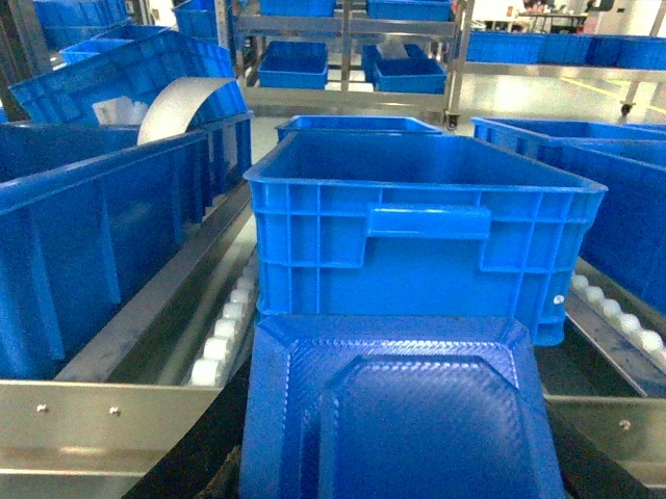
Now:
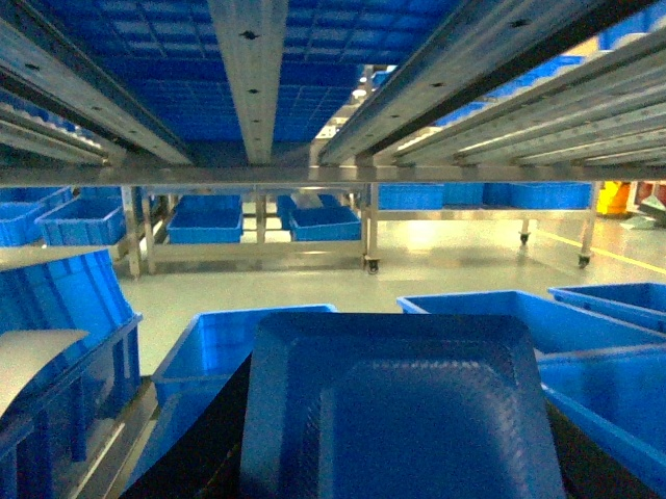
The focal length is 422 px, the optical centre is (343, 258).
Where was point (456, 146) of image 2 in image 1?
out of view
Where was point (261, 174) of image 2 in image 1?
out of view
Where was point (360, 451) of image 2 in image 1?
on the gripper
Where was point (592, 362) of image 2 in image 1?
[633, 144]
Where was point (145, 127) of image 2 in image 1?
out of view
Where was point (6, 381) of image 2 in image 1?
[190, 100]
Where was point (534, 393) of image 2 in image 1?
on the gripper
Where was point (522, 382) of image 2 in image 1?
on the gripper
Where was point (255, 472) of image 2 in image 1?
on the gripper
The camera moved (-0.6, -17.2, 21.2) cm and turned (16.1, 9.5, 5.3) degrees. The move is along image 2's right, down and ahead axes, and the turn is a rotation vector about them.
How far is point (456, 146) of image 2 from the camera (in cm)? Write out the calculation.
Match in image 1: out of view, so can't triangulate
Depth ≈ 69.3 cm
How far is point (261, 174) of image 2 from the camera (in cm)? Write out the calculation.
Match in image 1: out of view, so can't triangulate
Depth ≈ 83.2 cm
